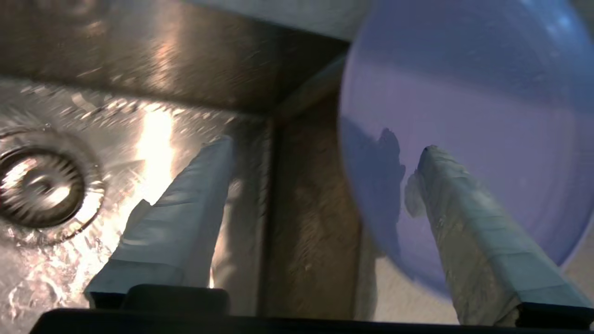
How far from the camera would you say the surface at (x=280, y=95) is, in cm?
33.6 cm.
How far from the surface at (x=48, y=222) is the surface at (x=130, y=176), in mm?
95 mm.
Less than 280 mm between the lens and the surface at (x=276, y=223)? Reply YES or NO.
NO.
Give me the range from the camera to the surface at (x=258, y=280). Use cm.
40.8 cm.
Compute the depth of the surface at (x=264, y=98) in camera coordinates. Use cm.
34.9 cm.
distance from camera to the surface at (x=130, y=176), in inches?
14.1 in.
